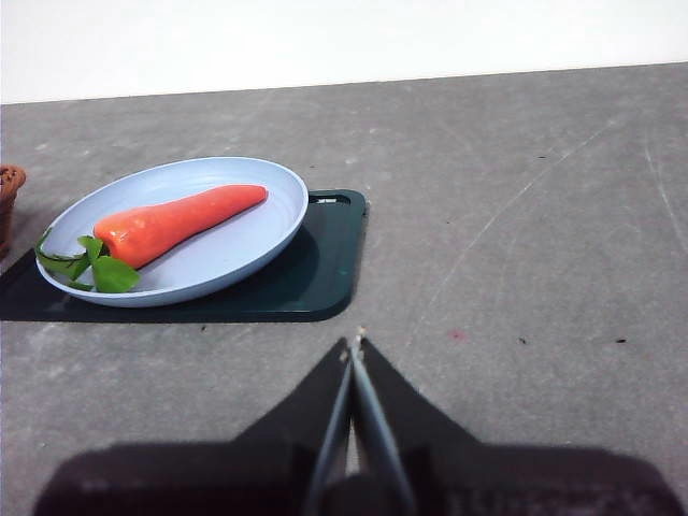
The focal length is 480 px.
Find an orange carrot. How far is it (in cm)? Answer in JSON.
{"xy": [137, 235], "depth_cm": 33.9}
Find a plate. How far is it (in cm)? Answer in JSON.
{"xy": [218, 257], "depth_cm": 36.4}
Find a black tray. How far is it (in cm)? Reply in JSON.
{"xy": [306, 284], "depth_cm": 33.0}
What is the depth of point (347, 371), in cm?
10.8
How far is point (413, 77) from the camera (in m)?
0.723
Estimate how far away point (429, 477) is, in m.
0.056
